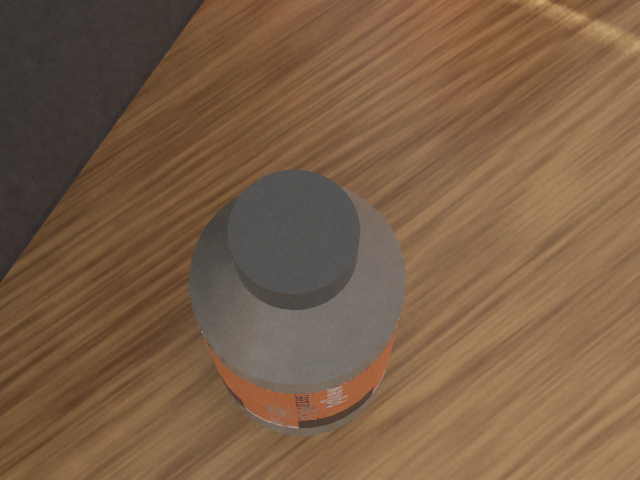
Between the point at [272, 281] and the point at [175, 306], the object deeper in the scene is the point at [175, 306].
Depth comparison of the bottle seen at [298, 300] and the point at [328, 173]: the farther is the point at [328, 173].
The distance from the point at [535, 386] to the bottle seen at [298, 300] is 5 inches.
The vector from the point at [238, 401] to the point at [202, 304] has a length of 3 inches.
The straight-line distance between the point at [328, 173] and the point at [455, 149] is 2 inches.
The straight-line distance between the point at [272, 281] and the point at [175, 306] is 5 inches.
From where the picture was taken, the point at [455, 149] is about 14 inches away.
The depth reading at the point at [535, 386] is 13 inches.
